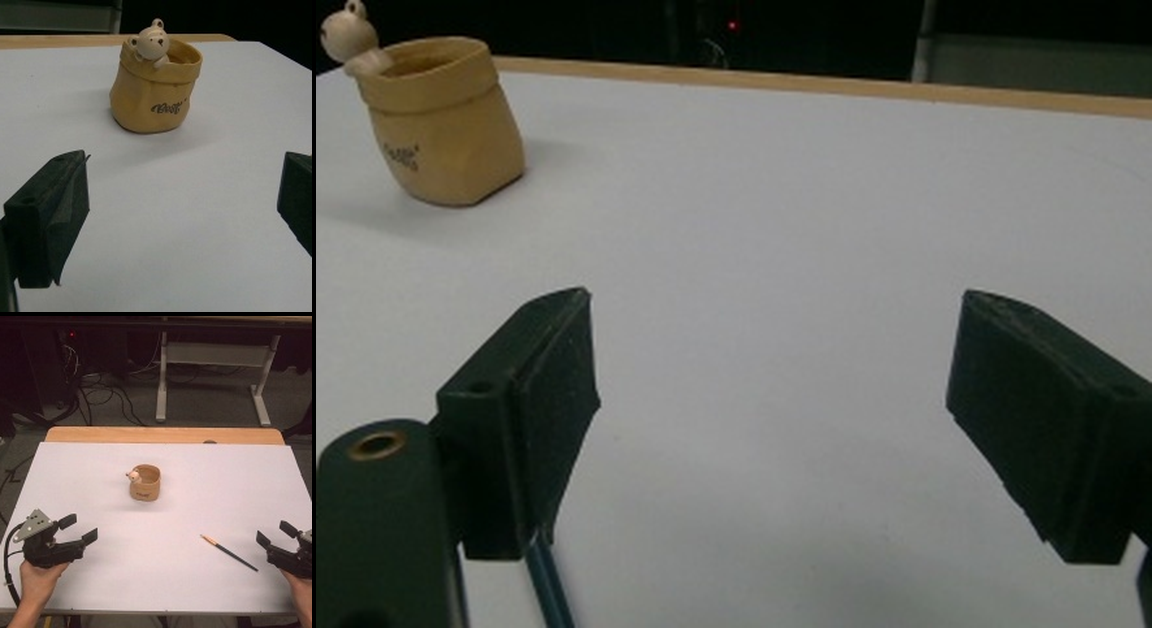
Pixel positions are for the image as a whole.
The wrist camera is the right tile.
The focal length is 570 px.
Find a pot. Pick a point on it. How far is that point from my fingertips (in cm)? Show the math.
Where the fingertips would meet: at (772, 346), depth ≈ 11.2 cm
Pot: at (439, 123), depth ≈ 30.4 cm
Forward = object depth - fingertip depth = 30.4 - 11.2 = 19.2 cm
Right of the fingertips ≈ -16.4 cm
Down from the fingertips ≈ -10.8 cm
Straight-line distance = √(forward² + right² + down²) = √(19.2² + (-16.4)² + (-10.8)²) = 27.5 cm
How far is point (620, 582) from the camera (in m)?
0.156
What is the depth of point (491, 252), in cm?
29.3
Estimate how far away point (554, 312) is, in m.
0.091
